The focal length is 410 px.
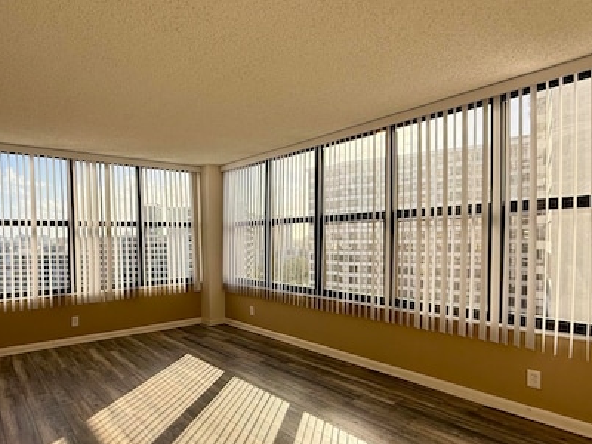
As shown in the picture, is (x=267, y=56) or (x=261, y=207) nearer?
(x=267, y=56)

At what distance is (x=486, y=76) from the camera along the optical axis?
3152 mm

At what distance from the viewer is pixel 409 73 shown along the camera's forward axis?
305 cm

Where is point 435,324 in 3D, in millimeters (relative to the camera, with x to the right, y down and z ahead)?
(1208, 908, 3618)

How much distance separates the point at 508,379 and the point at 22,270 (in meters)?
5.17

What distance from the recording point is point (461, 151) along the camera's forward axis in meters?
3.53

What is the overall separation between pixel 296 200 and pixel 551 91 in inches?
113

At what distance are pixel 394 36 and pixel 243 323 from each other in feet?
15.3

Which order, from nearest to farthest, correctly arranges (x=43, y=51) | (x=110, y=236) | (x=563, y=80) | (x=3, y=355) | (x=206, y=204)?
1. (x=43, y=51)
2. (x=563, y=80)
3. (x=3, y=355)
4. (x=110, y=236)
5. (x=206, y=204)

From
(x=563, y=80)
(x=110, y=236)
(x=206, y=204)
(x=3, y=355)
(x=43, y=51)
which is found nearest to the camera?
(x=43, y=51)

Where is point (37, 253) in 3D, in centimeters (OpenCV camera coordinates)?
(-316, 39, 479)

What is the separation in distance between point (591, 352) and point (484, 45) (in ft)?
6.96

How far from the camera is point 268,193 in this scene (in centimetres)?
562

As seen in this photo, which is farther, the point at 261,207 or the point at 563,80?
the point at 261,207

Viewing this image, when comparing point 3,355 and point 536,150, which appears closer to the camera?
point 536,150

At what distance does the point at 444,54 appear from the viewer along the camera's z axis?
9.05ft

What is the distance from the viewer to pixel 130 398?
3.35m

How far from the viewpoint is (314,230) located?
492cm

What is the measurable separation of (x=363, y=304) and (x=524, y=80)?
2.37 m

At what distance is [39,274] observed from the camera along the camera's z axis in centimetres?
480

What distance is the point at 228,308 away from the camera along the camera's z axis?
21.2 feet

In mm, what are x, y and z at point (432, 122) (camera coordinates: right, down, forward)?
(1189, -867, 3755)

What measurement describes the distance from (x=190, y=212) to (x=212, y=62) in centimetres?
383
